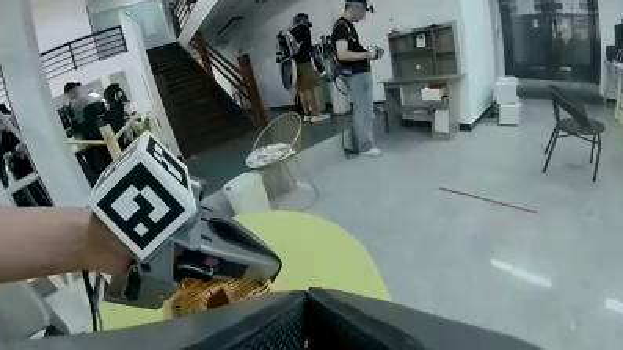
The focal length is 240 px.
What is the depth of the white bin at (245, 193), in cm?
180.6
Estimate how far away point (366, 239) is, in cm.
147.4
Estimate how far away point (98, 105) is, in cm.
196.3
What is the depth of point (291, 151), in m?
1.863
